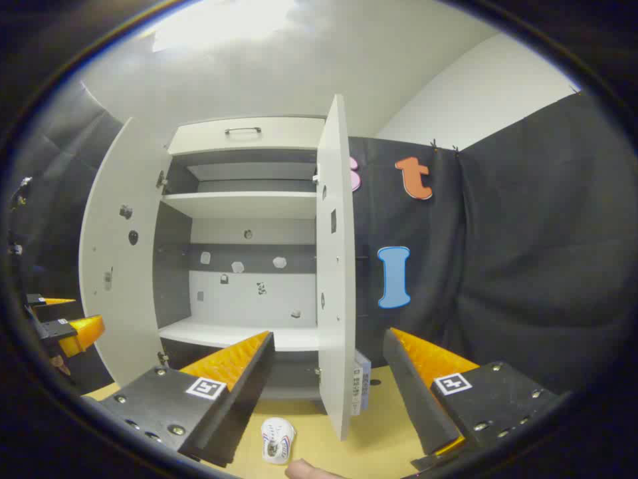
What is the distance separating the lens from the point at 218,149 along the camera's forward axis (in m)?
0.548

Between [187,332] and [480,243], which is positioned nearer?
[187,332]

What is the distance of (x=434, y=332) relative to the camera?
868 millimetres

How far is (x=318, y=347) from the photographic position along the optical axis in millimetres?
469

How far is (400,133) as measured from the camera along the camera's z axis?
1.810 m

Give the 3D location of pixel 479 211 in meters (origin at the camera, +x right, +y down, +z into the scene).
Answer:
(0.829, -0.170, 0.870)

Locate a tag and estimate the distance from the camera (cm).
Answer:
(360, 382), 47.4 cm

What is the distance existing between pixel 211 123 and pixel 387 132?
211.6cm

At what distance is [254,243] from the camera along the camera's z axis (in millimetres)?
792

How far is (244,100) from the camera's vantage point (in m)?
1.568

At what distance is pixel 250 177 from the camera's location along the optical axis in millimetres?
775

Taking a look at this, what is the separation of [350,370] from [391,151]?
115.2cm

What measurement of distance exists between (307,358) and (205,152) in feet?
2.870

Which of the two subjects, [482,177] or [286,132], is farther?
[482,177]

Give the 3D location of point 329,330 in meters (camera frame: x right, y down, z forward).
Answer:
(0.019, 0.184, 0.350)

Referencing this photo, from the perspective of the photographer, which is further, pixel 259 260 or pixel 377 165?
pixel 377 165

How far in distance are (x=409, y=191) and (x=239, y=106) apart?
189.8 centimetres

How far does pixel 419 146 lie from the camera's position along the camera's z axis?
105.1 cm
